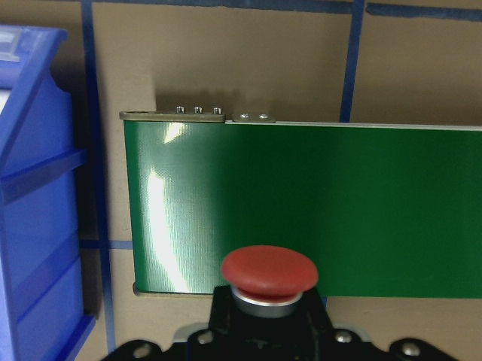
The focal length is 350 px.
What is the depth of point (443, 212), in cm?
28.8
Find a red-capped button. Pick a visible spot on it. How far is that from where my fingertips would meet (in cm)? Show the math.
Where the fingertips would meet: at (270, 306), depth ≈ 16.0 cm
Red-capped button: at (265, 272), depth ≈ 14.8 cm
Forward = object depth - fingertip depth = 14.8 - 16.0 = -1.2 cm
Right of the fingertips ≈ -0.3 cm
Down from the fingertips ≈ -1.9 cm
Distance = √(forward² + right² + down²) = √((-1.2)² + (-0.3)² + (-1.9)²) = 2.3 cm
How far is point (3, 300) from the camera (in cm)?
23.3
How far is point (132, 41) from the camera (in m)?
0.315
